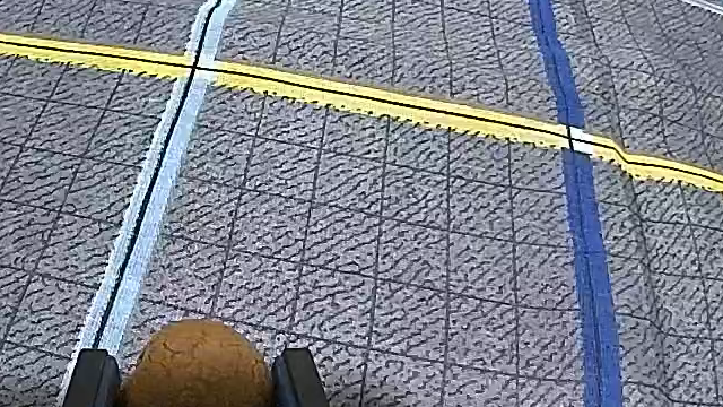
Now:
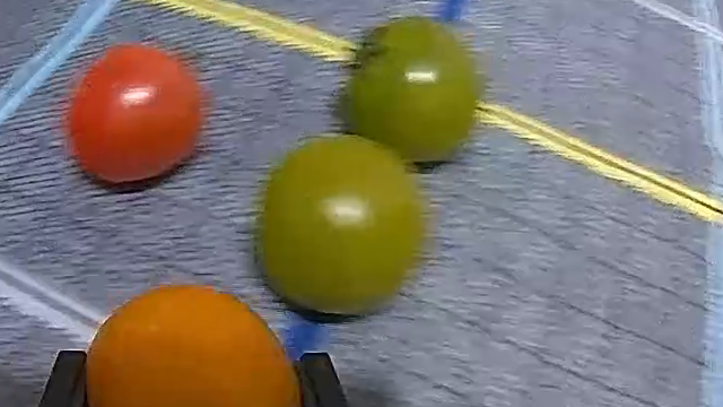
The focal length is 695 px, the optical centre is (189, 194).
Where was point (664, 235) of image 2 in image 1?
[95, 103]
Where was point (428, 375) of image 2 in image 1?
out of view
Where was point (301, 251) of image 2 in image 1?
out of view
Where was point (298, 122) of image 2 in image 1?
out of view
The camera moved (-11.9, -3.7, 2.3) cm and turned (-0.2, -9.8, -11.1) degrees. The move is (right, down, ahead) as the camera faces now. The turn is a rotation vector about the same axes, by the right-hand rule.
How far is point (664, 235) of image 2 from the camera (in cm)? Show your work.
Same point in image 1: (95, 103)
Lens distortion: too large to triangulate
Depth by eye ≈ 15.7 cm
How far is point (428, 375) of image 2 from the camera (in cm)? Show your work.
Same point in image 1: out of view, so can't triangulate
Depth by eye ≈ 13.7 cm
